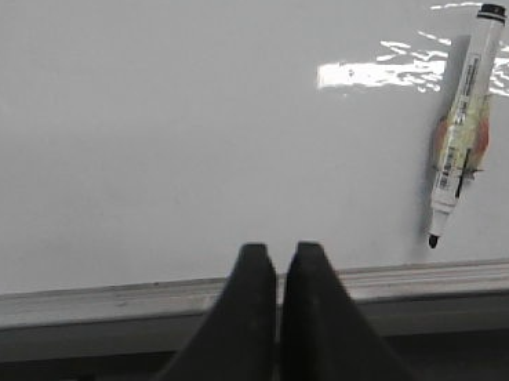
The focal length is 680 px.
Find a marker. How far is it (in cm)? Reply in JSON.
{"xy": [462, 133], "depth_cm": 36.7}
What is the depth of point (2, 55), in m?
0.388
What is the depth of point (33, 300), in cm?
38.4
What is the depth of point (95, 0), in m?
0.390
